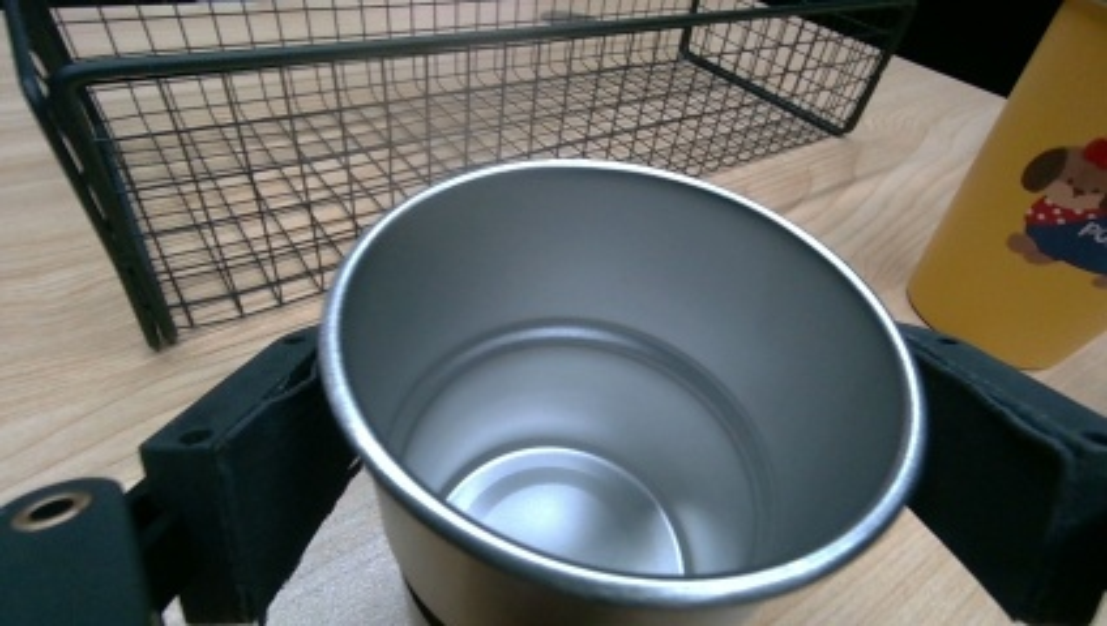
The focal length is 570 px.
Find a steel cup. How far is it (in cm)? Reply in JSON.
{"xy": [614, 392], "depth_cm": 12.7}
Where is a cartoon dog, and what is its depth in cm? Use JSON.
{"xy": [1063, 207], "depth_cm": 16.7}
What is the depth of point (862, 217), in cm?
27.7
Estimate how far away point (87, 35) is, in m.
0.320
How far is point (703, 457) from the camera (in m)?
0.118
